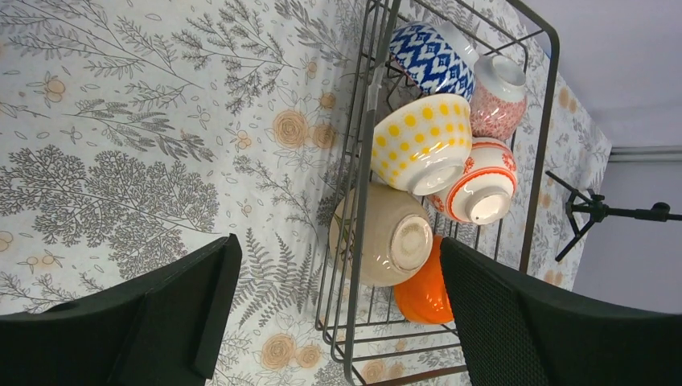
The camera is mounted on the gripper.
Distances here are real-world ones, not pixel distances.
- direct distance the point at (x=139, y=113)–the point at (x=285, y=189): 14.8 centimetres
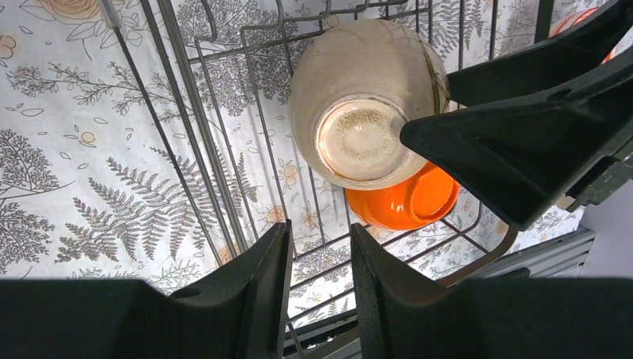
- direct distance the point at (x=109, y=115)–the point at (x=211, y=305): 23.6 centimetres
